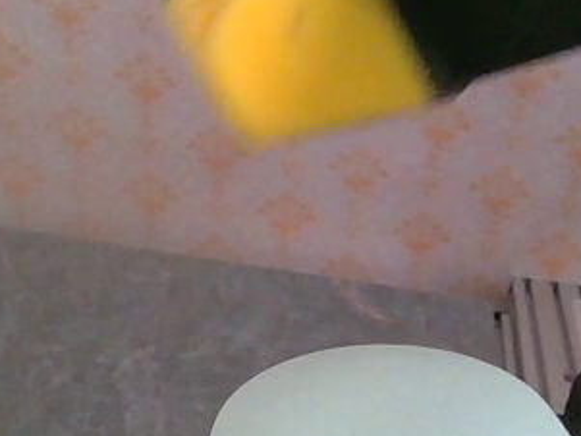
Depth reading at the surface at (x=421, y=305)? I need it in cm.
roughly 72.6 cm
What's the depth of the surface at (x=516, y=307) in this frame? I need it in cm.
roughly 73.2 cm
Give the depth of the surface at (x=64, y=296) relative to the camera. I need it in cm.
roughly 70.5 cm
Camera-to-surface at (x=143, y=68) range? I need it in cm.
roughly 75.1 cm
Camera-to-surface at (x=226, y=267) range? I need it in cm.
roughly 76.4 cm
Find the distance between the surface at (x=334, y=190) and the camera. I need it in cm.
roughly 77.3 cm
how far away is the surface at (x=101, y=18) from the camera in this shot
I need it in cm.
roughly 73.7 cm
